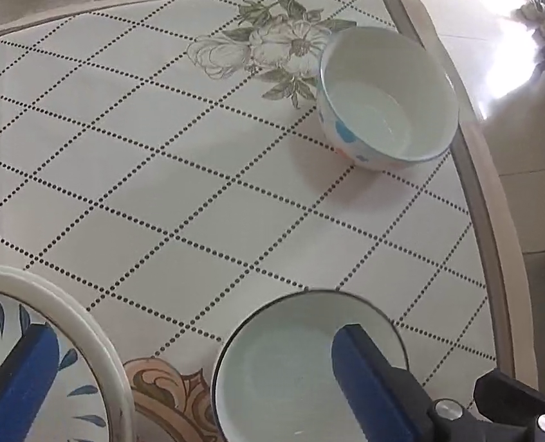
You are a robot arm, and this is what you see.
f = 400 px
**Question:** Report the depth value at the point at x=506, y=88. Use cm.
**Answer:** 136.9

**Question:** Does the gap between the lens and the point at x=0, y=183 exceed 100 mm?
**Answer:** yep

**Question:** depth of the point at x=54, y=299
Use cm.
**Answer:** 21.5

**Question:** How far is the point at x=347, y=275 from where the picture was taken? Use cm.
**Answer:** 29.9

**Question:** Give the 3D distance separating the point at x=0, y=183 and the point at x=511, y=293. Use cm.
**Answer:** 46.6

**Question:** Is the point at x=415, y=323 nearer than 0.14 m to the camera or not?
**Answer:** nope

